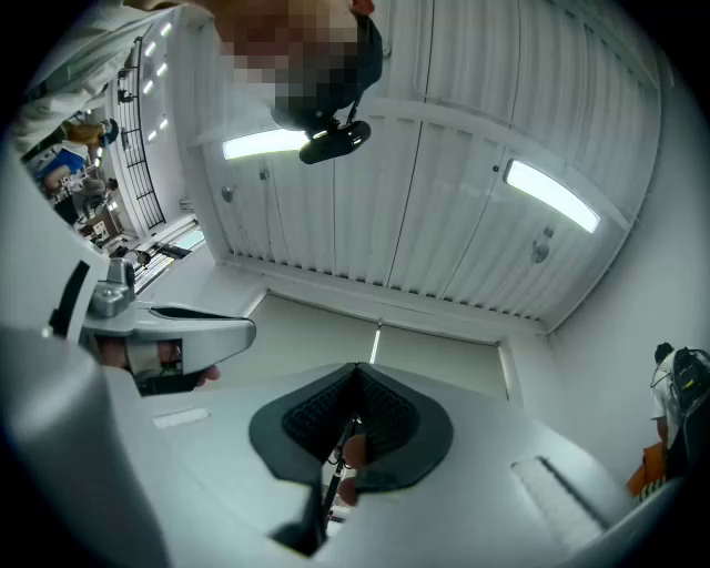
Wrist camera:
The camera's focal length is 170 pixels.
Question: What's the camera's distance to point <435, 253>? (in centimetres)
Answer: 166.2

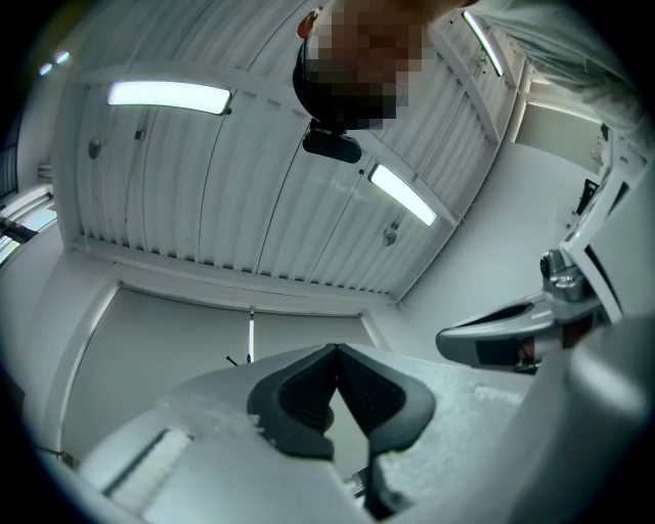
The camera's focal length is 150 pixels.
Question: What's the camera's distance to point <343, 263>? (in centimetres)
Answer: 218.5

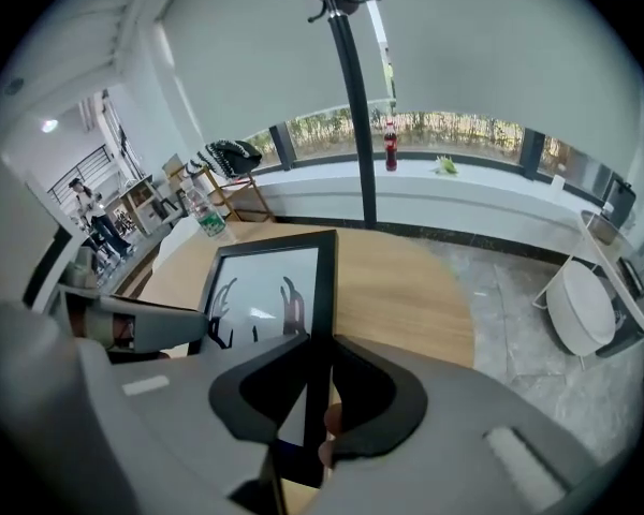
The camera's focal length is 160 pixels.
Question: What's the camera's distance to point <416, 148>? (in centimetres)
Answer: 78.4

